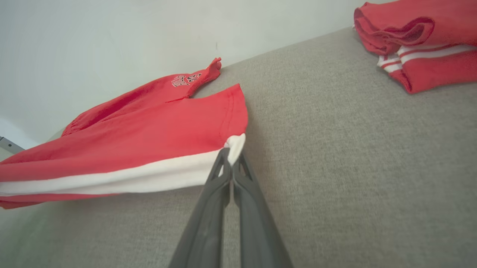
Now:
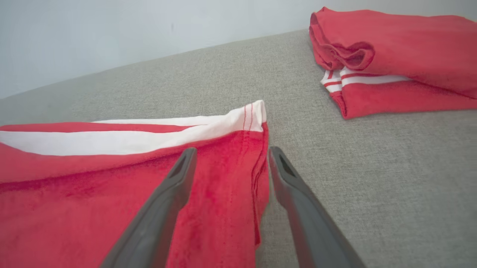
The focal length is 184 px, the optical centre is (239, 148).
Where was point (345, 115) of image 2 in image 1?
[410, 90]
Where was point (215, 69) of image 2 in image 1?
[266, 71]
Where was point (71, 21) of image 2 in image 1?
[134, 51]
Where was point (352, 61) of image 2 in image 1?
[410, 39]
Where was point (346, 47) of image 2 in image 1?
[399, 29]
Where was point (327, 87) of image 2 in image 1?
[385, 68]
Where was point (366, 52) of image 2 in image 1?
[424, 25]
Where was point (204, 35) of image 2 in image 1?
[245, 50]
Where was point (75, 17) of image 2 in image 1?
[137, 47]
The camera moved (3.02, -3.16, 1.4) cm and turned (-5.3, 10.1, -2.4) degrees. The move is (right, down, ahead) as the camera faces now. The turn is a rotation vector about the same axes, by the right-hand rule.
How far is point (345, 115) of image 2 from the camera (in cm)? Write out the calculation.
Match in image 1: (410, 90)
Lens distortion: too large to triangulate
Depth ≈ 16.1 cm
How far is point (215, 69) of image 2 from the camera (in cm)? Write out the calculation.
Match in image 1: (266, 71)
Lens distortion: small
Without the rotation = (266, 71) rotated by (5.3, -10.1, 2.4) degrees = (237, 52)
Shift in x = 237 - 215 = 22 px
Pixels from centre = 237 - 239 = -2 px
Depth = (focal length · move right - pixels from centre · move ahead) / shift = (184 · 3.02 - (-2) · 1.4) / 22 = (555.68 - (-2.8)) / 22 = 558.48 / 22 = 25.4 cm
